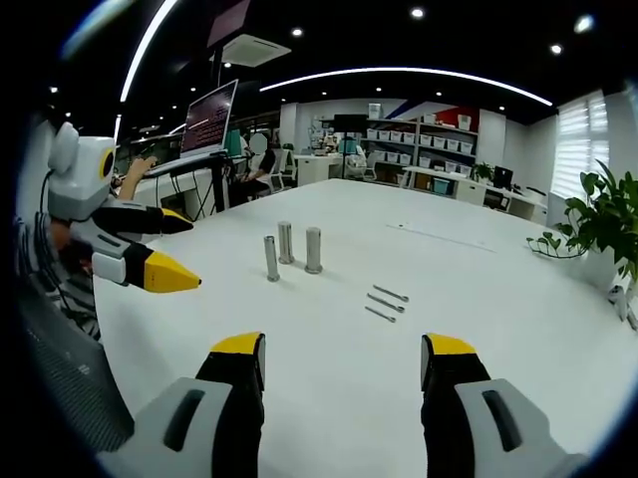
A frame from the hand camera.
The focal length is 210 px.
In this picture, how far from the camera is the surface at <326, 238>?
A. 19 cm B. 42 cm
B
nearer the camera? the surface at <398, 349> or the surface at <350, 115>
A. the surface at <398, 349> B. the surface at <350, 115>
A
Using depth, how far is the surface at <319, 173> from the surface at <398, 349>?
A. 202 cm B. 343 cm C. 119 cm D. 70 cm
B
Camera-to-surface at <319, 173> range?
A. 336 cm B. 76 cm C. 159 cm D. 709 cm
A
